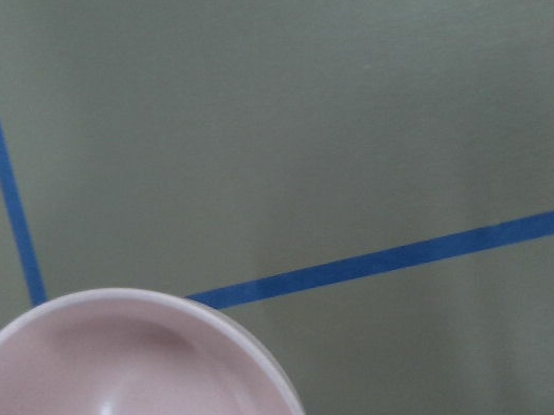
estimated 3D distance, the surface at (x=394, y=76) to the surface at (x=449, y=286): 97 millimetres
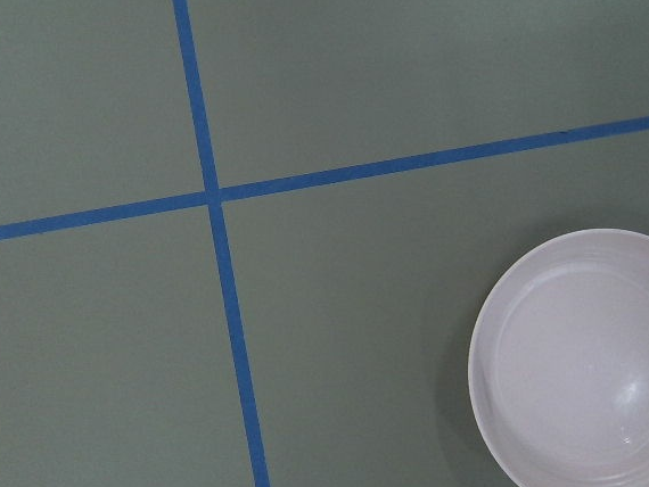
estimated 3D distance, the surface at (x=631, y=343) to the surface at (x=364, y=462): 212 millimetres
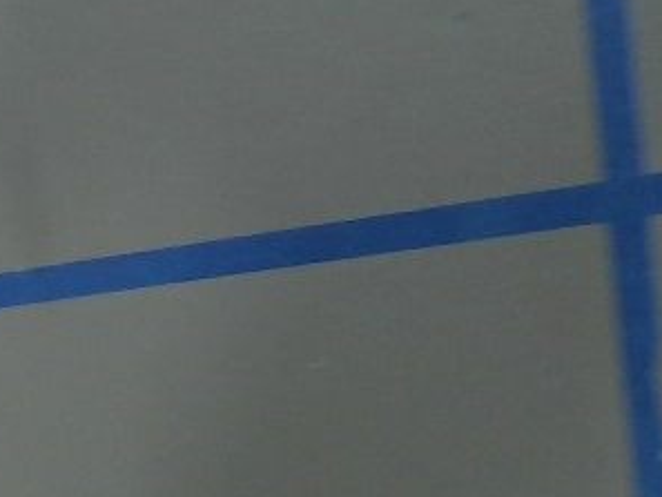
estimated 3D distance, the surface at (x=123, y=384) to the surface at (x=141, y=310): 21 millimetres
